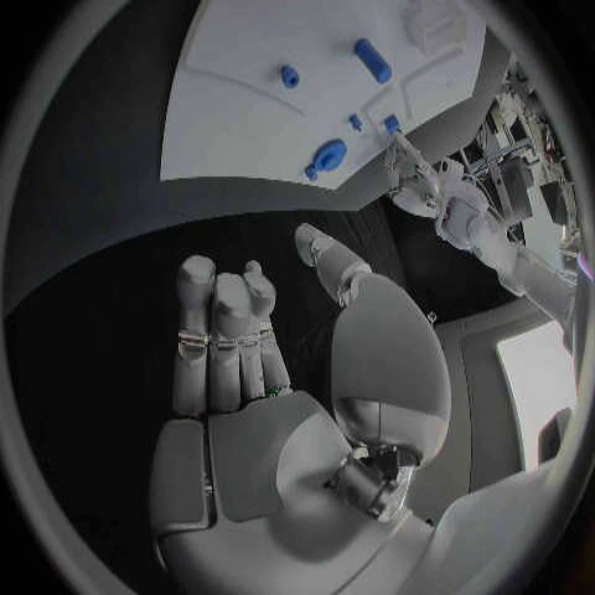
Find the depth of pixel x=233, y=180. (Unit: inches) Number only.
8.5

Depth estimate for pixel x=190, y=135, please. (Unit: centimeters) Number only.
11.3

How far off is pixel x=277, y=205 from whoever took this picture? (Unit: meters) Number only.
0.363

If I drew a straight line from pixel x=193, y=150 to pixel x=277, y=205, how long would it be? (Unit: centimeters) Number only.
24.6

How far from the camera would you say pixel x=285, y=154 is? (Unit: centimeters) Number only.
20.9

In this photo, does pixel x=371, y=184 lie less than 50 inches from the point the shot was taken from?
Yes

